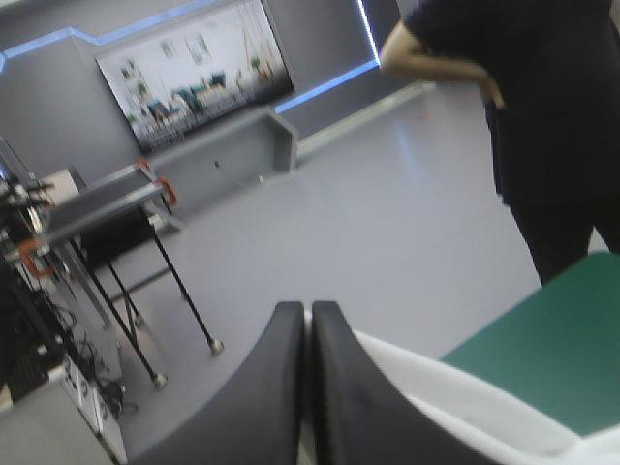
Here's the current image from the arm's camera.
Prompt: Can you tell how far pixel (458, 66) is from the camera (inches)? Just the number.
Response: 40.7

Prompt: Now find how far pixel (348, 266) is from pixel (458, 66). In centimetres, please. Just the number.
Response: 203.4

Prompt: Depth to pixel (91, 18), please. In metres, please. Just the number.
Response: 3.580

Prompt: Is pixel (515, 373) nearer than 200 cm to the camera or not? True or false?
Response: true

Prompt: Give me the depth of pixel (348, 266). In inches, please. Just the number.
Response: 116.3

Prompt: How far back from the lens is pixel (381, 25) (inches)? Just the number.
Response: 178.2

